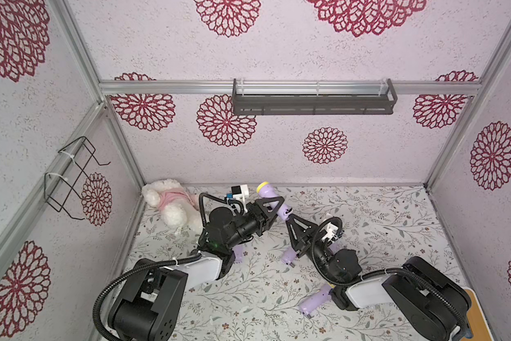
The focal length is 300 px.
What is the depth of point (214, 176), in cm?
124.9
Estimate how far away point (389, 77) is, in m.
0.931
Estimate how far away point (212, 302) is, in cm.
92.0
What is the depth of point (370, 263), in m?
1.012
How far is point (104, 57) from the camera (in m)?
0.884
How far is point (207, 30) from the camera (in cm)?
83.0
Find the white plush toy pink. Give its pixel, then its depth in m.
(180, 208), 0.933 m
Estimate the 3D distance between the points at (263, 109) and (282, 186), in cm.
40.5
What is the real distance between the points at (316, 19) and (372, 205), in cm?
66.4
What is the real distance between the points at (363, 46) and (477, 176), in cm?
57.0
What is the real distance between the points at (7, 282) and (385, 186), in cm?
120.6
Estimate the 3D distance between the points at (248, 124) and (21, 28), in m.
0.624
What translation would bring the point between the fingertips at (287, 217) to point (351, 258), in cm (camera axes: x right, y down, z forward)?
14.1, 9.5, -11.9
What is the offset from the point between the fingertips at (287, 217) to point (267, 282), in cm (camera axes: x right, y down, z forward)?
-5.7, 20.9, 13.9
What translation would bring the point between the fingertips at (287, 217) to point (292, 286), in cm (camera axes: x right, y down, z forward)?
2.2, 21.8, 13.7
